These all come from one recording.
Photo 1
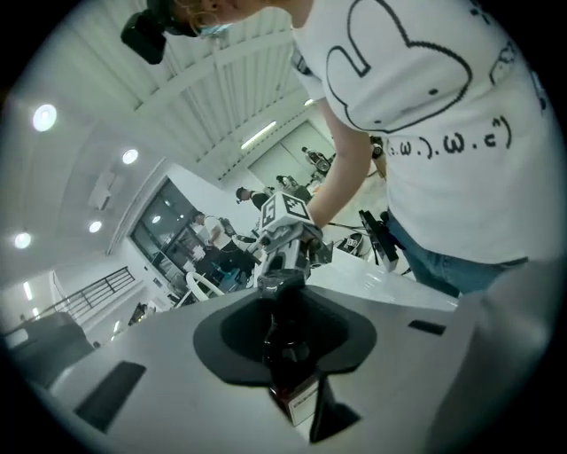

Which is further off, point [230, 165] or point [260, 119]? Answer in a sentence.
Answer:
The more distant is point [230, 165].
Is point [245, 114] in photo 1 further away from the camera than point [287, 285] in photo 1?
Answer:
yes
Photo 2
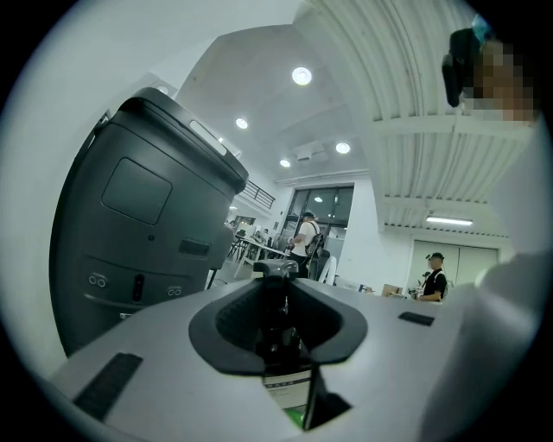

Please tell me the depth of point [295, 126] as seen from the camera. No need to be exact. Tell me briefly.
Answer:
13 ft, roughly.
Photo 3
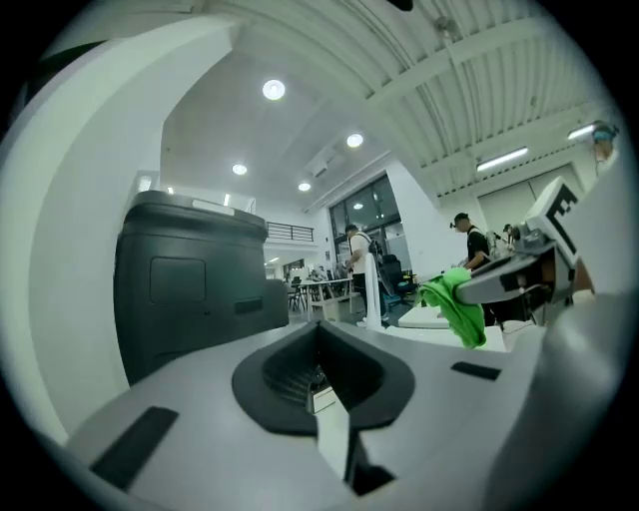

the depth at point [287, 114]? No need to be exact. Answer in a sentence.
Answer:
I'd estimate 10 ft.
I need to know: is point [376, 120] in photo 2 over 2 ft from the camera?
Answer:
yes
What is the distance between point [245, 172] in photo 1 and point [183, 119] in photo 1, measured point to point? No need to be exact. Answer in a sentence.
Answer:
I get 9 ft.
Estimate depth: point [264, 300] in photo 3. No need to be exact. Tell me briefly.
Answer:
Estimated at 2 ft.
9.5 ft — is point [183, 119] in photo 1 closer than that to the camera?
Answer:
yes
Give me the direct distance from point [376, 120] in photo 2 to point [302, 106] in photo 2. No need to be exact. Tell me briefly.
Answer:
Best guess: 10 ft.
